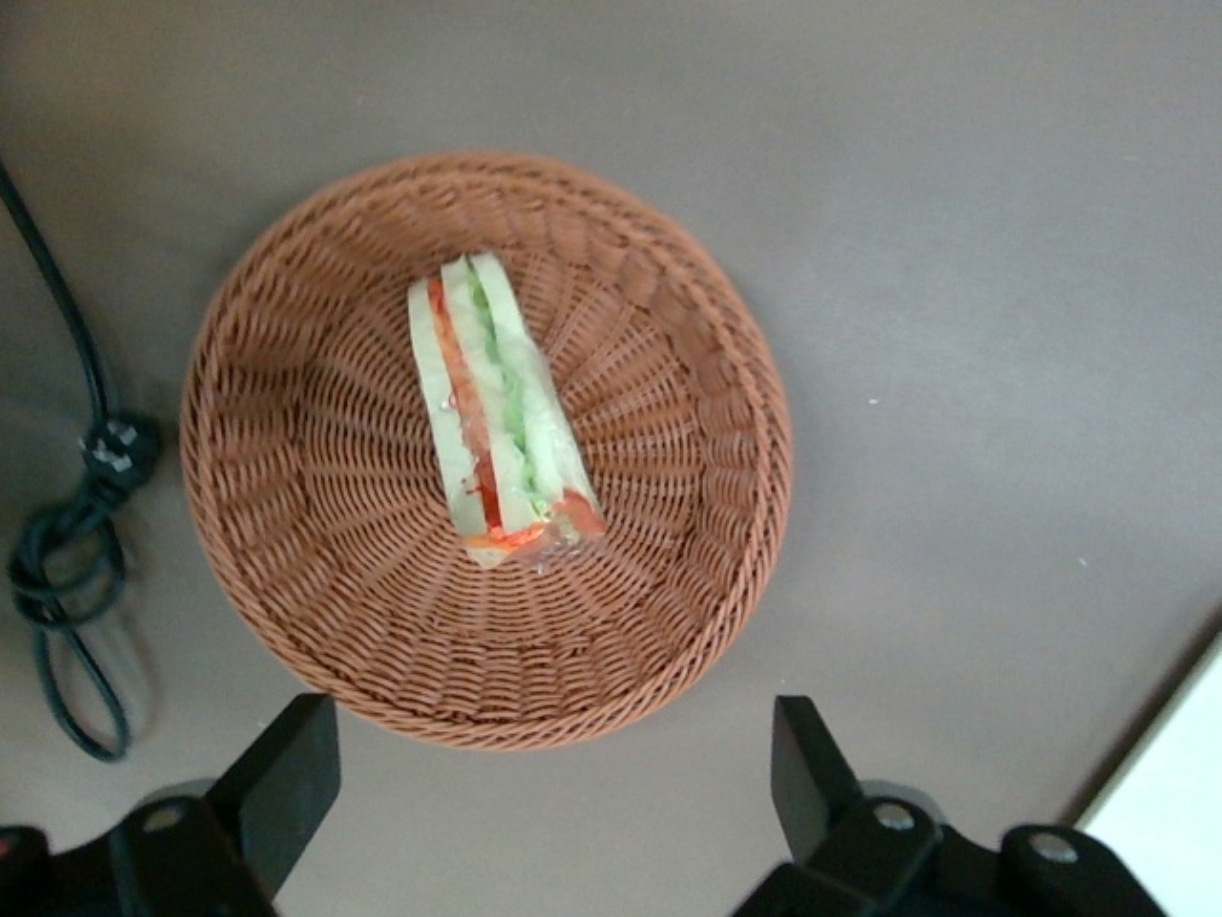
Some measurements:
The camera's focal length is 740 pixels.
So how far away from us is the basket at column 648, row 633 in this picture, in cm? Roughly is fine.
39 centimeters
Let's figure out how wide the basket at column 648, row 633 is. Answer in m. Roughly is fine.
0.29 meters
